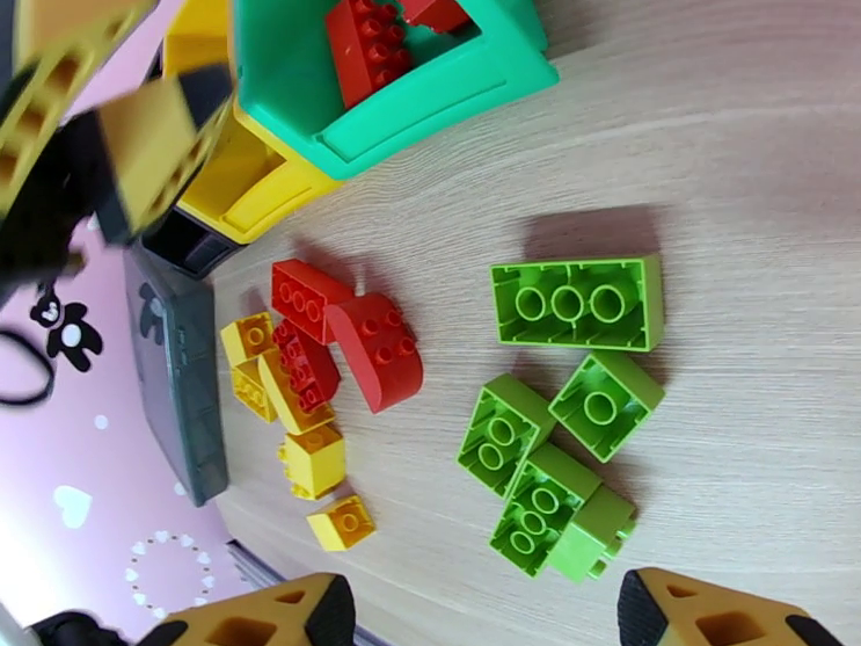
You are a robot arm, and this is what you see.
the yellow plastic bin seen at (284, 184) horizontal offset from tool tip ... 0.105 m to the left.
the yellow plastic bin seen at (284, 184) distance along gripper axis ... 0.189 m.
estimated depth of the green plastic bin seen at (487, 65) ... 0.145 m.
